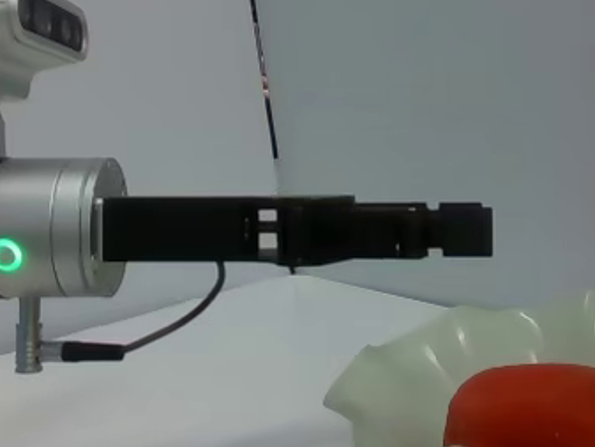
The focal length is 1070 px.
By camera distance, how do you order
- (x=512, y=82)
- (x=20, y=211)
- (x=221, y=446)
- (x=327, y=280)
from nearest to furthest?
(x=20, y=211), (x=221, y=446), (x=512, y=82), (x=327, y=280)

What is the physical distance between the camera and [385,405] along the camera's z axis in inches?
19.29

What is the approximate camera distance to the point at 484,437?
429mm

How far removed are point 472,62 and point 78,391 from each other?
0.34m

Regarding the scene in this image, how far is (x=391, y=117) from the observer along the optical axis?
31.24 inches

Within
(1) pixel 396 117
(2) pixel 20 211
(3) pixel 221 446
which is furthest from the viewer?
(1) pixel 396 117

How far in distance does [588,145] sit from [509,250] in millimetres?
109

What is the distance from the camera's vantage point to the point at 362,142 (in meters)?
0.83

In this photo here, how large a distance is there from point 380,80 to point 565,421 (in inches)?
16.47

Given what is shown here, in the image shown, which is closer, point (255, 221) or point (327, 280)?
point (255, 221)

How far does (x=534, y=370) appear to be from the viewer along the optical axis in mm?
456

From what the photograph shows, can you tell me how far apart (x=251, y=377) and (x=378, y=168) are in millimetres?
209

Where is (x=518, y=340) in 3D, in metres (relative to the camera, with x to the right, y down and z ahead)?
(0.113, 0.059, 0.550)

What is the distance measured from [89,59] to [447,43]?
1.003 feet

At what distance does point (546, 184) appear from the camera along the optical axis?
0.67m

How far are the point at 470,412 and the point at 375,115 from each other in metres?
0.41

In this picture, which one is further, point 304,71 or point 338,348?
point 304,71

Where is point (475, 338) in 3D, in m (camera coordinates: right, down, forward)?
(0.091, 0.058, 0.550)

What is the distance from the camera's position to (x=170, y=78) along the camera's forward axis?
895 millimetres

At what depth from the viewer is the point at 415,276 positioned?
32.01 inches

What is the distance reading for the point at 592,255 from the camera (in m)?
0.65

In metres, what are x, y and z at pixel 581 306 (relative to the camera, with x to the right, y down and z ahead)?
(0.146, 0.043, 0.554)

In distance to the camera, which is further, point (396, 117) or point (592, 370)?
point (396, 117)
